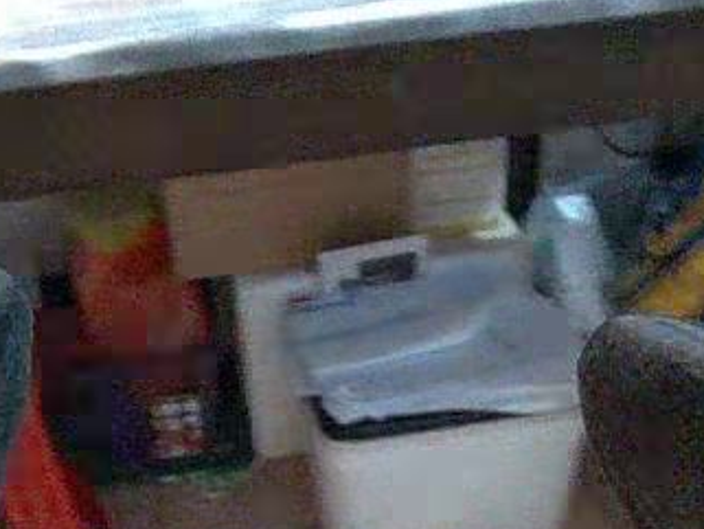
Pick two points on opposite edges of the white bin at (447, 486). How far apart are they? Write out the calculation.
Real span: about 29.6 cm
Endpoints: (317, 484), (572, 488)
Apparent span = sqrt((572 - 317)^2 + (488 - 484)^2) = 255 px
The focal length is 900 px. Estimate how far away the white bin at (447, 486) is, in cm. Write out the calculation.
Depth = focal length * real span / apparent span = 900 * 29.6 / 255 = 104.5 cm
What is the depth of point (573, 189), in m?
1.23
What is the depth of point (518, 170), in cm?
124.8
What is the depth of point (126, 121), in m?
0.53
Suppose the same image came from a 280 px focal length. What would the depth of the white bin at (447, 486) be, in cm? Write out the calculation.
Depth = focal length * real span / apparent span = 280 * 29.6 / 255 = 32.5 cm
